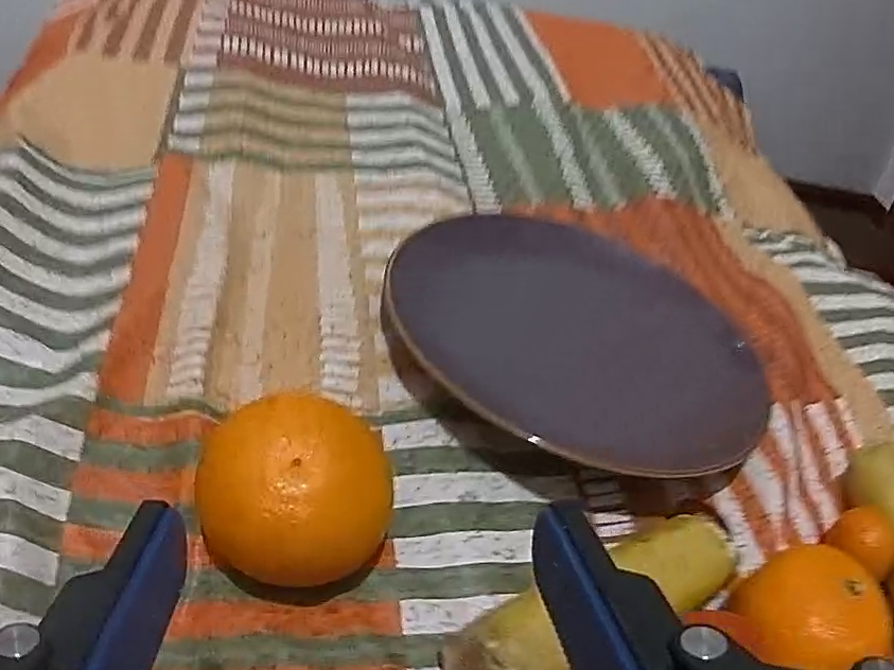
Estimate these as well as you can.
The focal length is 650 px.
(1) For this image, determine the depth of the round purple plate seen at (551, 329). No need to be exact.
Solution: 0.31 meters
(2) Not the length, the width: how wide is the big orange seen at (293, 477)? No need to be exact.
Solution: 0.06 meters
